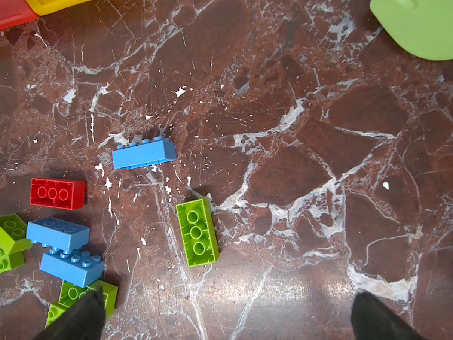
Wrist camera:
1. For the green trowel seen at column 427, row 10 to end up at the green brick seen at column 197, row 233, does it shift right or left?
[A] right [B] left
B
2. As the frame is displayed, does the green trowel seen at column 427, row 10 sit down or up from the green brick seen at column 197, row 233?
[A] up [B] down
A
